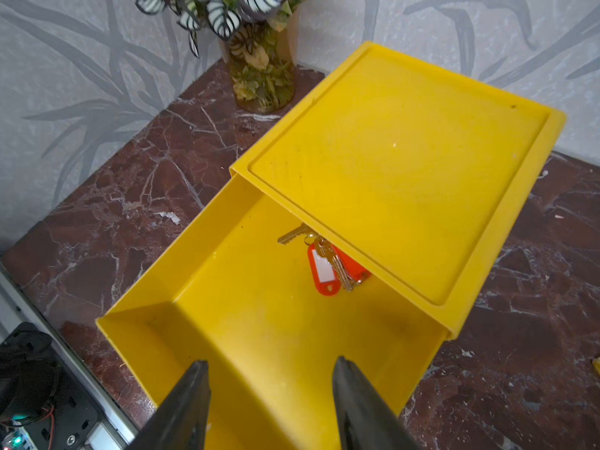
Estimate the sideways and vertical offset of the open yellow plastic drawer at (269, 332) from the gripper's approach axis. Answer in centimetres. left 0.2 centimeters, then down 8.9 centimeters
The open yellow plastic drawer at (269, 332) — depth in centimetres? 22.3 centimeters
